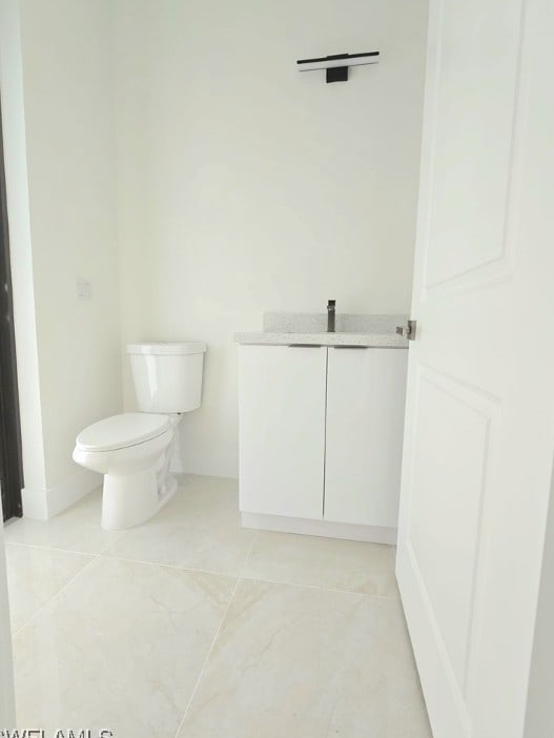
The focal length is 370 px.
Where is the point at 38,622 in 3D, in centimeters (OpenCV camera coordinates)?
(-71, 76, 114)

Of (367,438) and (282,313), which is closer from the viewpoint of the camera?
(367,438)

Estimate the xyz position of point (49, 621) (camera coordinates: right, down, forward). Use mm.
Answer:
(-681, 757, 1148)

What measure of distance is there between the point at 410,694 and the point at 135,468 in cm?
121

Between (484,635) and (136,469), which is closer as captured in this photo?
(484,635)

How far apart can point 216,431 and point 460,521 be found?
1551 mm

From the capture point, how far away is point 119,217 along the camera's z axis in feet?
6.68

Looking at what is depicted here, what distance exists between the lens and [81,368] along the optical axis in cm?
185

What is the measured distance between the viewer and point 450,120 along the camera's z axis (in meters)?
0.84

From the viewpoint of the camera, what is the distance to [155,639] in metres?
1.08

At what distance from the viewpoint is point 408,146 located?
1663mm

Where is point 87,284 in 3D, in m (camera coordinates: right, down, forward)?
(-0.94, -0.42, 1.85)

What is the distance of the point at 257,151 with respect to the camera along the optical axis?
181 centimetres

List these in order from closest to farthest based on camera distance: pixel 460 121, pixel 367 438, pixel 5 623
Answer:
pixel 5 623 → pixel 460 121 → pixel 367 438

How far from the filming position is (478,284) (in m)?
0.65

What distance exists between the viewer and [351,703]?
3.00ft

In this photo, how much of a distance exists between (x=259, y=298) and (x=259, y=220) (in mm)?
393

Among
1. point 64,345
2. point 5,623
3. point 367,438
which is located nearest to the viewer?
point 5,623

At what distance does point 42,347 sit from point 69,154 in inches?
35.4

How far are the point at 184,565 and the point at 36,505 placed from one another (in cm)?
81

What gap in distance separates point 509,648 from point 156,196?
2.19 m

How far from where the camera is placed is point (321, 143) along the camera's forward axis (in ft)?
5.71

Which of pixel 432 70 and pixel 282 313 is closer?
pixel 432 70
